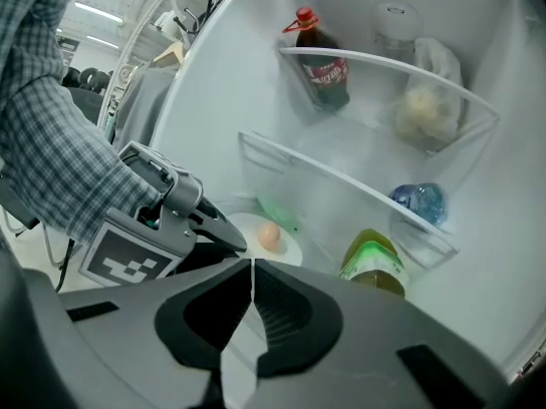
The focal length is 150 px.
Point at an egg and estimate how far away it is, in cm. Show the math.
Pixel: (267, 231)
Edge pixels: (268, 222), (268, 250)
Apparent size = 250 - 222 = 28 px
Physical size: about 4.7 cm
Distance from the camera = focal length * physical size / apparent size = 150 * 4.7 / 28 = 25.2 cm
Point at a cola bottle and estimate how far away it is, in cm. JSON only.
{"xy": [327, 72], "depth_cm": 26.4}
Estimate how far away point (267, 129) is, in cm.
35.5
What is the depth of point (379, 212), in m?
0.352
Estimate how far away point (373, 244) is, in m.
0.208
